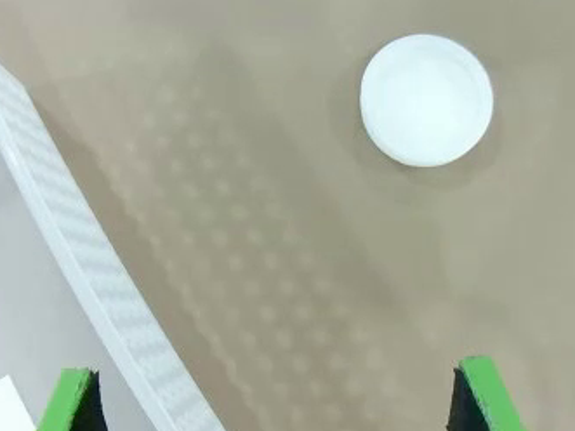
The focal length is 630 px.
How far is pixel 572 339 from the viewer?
23.9 cm

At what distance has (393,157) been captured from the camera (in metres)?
0.251

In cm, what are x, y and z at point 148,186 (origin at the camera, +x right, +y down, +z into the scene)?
(-5.9, -1.2, 26.3)

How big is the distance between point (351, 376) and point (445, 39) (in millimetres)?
143

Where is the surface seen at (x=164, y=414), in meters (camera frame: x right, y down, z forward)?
(-0.037, 0.059, 0.179)

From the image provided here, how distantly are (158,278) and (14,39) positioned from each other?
0.138 m

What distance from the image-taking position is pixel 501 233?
0.809 feet

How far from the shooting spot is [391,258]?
250mm

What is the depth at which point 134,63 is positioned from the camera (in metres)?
0.270

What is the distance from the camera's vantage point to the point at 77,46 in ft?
0.898

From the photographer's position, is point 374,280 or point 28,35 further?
point 28,35

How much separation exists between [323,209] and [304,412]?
83mm

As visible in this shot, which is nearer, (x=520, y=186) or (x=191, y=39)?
(x=520, y=186)

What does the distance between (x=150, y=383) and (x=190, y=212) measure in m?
0.086

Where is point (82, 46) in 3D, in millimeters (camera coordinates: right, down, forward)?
(-95, -78, 274)

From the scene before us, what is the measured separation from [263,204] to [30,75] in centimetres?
12.8

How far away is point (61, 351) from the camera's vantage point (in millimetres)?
256

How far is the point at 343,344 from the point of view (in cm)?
24.8

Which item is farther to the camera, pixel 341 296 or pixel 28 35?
pixel 28 35

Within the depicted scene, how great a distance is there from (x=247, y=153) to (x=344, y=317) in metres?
0.078

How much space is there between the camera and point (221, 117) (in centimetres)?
26.3
